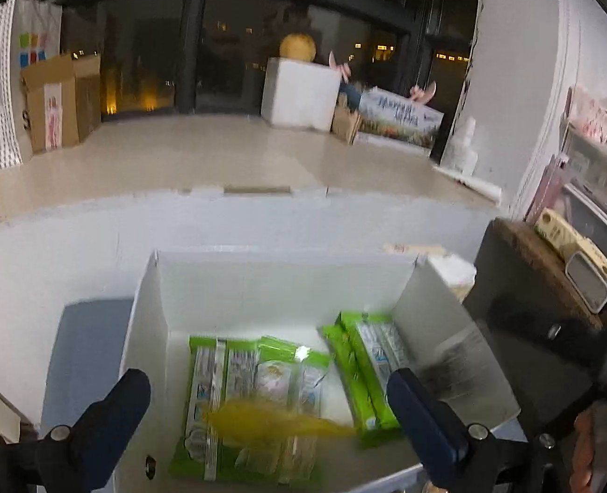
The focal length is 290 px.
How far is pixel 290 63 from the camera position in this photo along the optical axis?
588 mm

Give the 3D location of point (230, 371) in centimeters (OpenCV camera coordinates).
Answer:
(-6.9, 11.9, 25.0)

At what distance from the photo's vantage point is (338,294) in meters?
0.31

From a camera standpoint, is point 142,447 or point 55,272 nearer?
point 142,447

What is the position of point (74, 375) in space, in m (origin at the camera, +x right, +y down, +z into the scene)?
(-0.243, 0.130, 0.210)

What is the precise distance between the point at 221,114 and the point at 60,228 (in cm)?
61.6

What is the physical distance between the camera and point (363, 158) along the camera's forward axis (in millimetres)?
582

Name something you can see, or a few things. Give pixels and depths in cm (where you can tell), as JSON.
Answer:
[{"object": "dark wooden stand", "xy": [524, 263]}, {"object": "white box", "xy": [230, 286], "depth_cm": 26.9}, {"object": "blurred yellow snack", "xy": [272, 424], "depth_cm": 20.2}]

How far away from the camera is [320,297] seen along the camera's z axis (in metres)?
0.30

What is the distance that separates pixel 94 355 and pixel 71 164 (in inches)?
12.95

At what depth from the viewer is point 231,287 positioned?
27.0 centimetres

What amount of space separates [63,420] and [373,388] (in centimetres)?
31.9

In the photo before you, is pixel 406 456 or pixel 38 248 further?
pixel 38 248

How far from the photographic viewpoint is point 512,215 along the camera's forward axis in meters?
0.61

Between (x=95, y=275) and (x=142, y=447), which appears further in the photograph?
(x=95, y=275)

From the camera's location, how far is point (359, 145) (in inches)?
26.78

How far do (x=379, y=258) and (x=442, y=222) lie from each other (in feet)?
0.98

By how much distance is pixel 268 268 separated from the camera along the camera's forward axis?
0.27m
